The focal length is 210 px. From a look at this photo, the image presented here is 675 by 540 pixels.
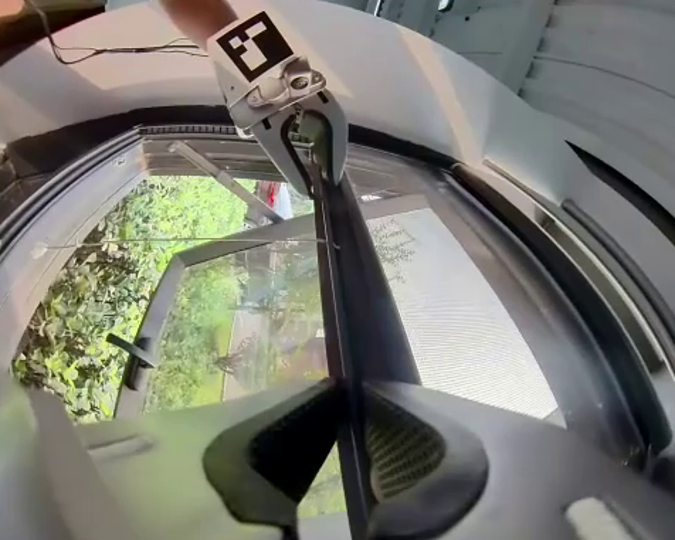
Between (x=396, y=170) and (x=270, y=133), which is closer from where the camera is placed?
(x=270, y=133)

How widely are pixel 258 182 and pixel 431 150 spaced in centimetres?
43.9

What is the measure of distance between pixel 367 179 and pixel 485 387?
491mm

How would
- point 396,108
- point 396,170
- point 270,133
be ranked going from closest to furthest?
point 270,133
point 396,108
point 396,170

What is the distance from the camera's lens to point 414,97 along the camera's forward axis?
0.385 metres

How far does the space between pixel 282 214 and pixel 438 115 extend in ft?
1.505

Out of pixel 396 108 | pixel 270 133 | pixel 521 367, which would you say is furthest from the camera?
pixel 396 108

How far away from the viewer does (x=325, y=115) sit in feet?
0.654

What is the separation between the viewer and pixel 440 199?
0.511 meters

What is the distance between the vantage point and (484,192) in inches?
15.83

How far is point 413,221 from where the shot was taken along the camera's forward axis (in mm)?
515

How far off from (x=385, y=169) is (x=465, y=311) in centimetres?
36.0

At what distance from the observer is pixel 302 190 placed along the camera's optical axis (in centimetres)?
22.5

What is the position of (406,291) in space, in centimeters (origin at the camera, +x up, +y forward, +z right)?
(-3.9, 38.6, 12.7)

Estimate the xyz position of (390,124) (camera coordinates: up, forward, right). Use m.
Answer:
(0.334, 0.431, 0.118)

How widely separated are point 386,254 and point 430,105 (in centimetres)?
36.3

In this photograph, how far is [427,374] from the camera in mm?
283

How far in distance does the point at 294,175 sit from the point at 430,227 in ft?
1.259

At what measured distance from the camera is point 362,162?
0.462 meters

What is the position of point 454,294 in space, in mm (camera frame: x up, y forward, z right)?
(-44, 362, 214)

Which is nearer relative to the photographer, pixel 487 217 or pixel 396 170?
pixel 487 217

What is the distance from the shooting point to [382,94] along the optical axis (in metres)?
0.380

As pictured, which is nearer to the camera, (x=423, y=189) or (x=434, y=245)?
(x=434, y=245)
